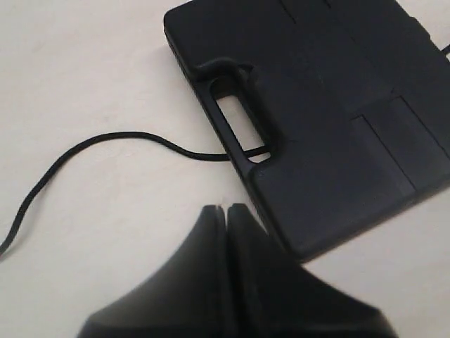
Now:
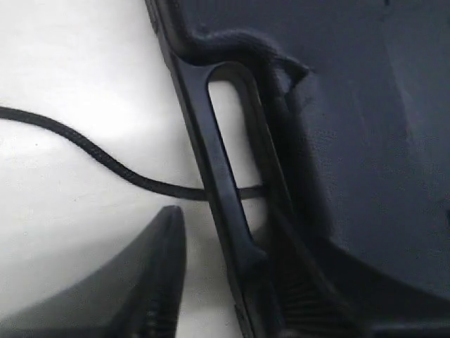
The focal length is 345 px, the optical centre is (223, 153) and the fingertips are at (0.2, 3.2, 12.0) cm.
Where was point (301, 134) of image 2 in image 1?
[257, 94]
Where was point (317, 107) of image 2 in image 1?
[261, 79]
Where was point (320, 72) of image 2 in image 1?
[260, 64]
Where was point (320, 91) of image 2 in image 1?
[261, 72]
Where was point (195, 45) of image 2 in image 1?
[197, 72]
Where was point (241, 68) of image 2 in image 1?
[226, 78]
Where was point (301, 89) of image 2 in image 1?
[252, 74]
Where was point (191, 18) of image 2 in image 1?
[191, 58]
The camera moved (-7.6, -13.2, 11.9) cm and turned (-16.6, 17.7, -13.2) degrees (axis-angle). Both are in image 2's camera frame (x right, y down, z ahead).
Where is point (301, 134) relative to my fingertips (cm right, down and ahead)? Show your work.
Match in image 1: (257, 94)
Lens distortion: small
With the camera's turn undone = (257, 94) rotated by (16.6, -17.7, 13.2) degrees = (174, -21)
Shift in y = -21 − 134 = -155 px
Pixels from centre = -21 − 153 = -174 px
Depth = (focal length × move down − pixels from centre × move ahead) / shift = (345 × (-13.2) − (-174) × 11.9) / (-155) = (-4554 − (-2070.6)) / (-155) = -2483.4 / (-155) = 16.0 cm
Right of the camera = (x − centre x) × depth / focal length = (301 − 223) × 16.0 / 345 = 3.6 cm
Down from the camera = (y − centre y) × depth / focal length = (134 − 153) × 16.0 / 345 = -0.9 cm
Offset = (right, down, depth) − fingertips = (3.6, -0.9, 16.0) − (0.2, 3.2, 12.0) = (3.4, -4.1, 4.0) cm
If I closed now, would that point be between the fingertips? no
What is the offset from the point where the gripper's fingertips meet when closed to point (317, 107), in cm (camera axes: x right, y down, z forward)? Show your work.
Match in image 1: (261, 79)
Lens distortion: small
With the camera's turn undone = (261, 79) rotated by (16.6, -17.7, 13.2) degrees = (182, -37)
Shift in y = -37 − 107 = -144 px
Pixels from centre = -37 − 153 = -190 px
Depth = (focal length × move down − pixels from centre × move ahead) / shift = (345 × (-13.2) − (-190) × 11.9) / (-144) = (-4554 − (-2261)) / (-144) = -2293 / (-144) = 15.9 cm
Right of the camera = (x − centre x) × depth / focal length = (317 − 223) × 15.9 / 345 = 4.3 cm
Down from the camera = (y − centre y) × depth / focal length = (107 − 153) × 15.9 / 345 = -2.1 cm
Offset = (right, down, depth) − fingertips = (4.3, -2.1, 15.9) − (0.2, 3.2, 12.0) = (4.1, -5.3, 3.9) cm
If I closed now, would that point be between the fingertips? no
